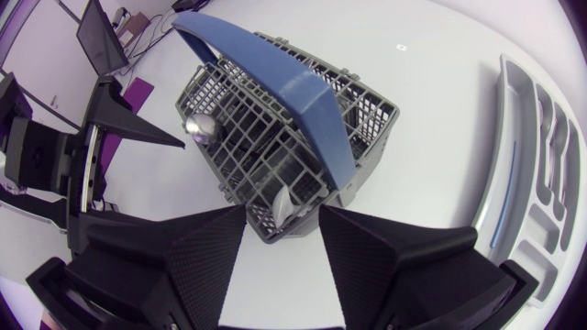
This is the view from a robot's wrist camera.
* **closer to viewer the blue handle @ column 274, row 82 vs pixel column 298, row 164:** the blue handle @ column 274, row 82
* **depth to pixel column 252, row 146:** 17.0 centimetres
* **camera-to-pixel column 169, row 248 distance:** 4.3 centimetres
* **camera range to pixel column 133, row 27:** 134.1 centimetres
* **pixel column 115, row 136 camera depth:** 52.3 centimetres
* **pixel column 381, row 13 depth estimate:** 35.7 centimetres
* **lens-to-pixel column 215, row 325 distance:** 6.6 centimetres
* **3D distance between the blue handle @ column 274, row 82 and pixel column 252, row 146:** 10.1 centimetres
